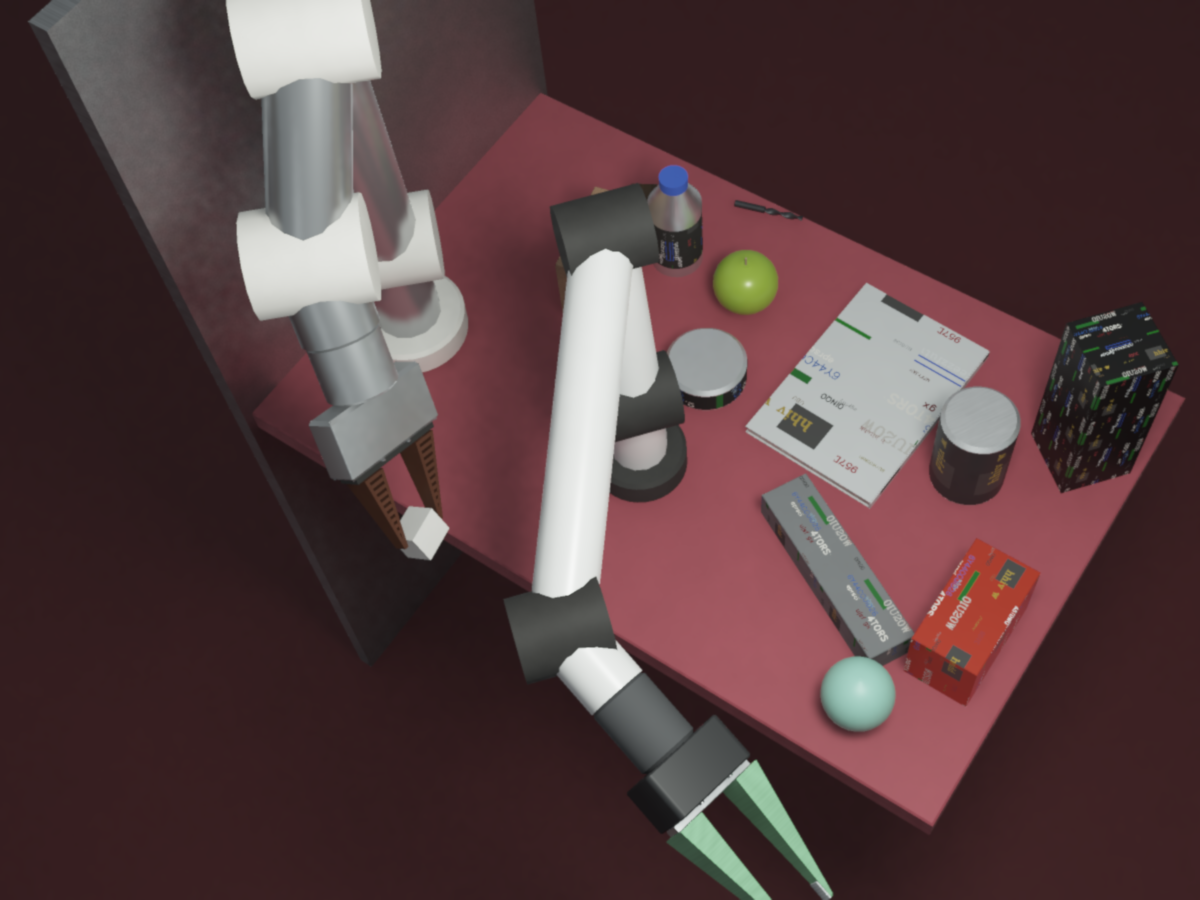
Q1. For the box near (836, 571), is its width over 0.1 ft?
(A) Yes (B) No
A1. A

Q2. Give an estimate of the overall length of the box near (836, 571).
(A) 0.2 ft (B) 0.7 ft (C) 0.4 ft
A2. B

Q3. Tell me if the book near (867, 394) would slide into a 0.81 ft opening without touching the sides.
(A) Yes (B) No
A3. A

